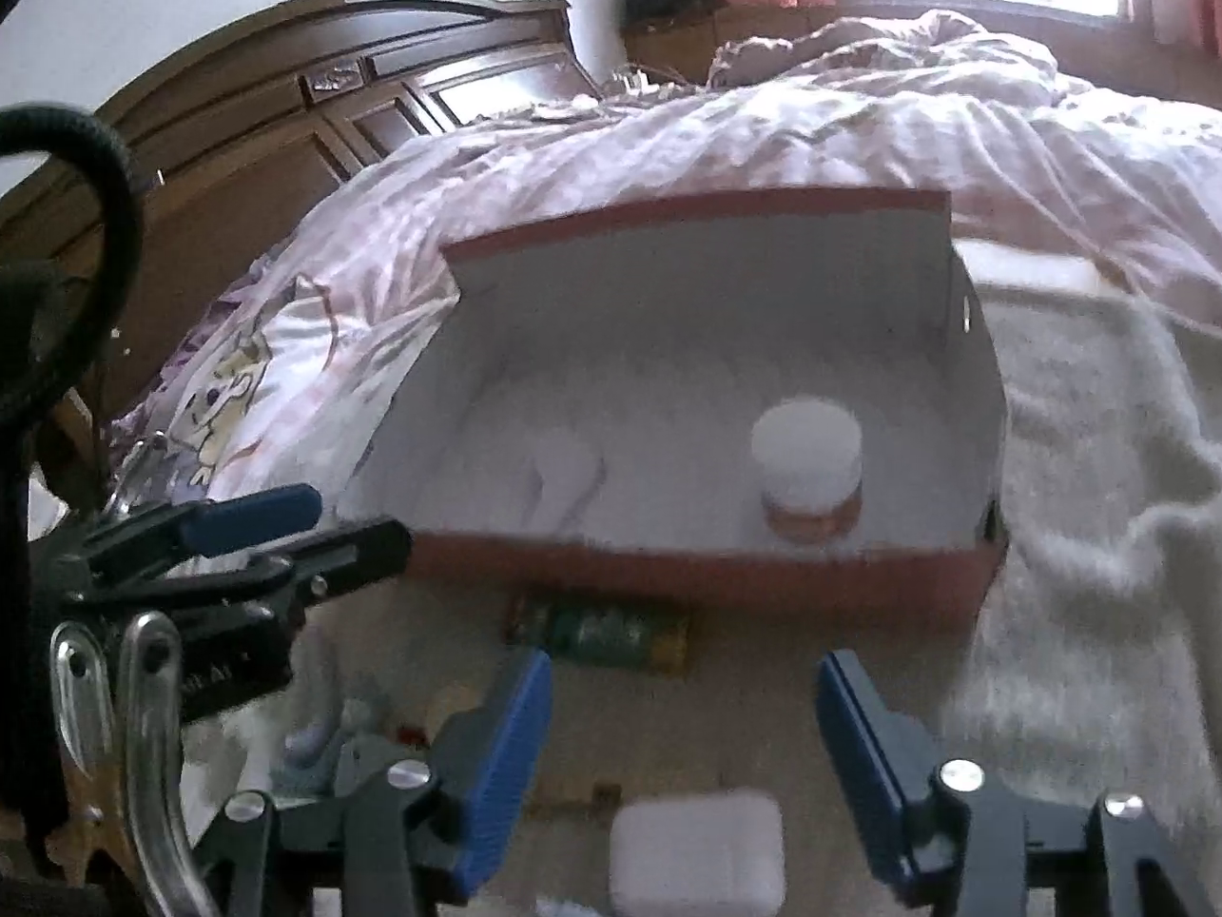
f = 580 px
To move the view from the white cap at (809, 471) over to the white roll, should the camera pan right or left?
left
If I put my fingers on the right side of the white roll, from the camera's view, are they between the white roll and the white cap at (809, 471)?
yes
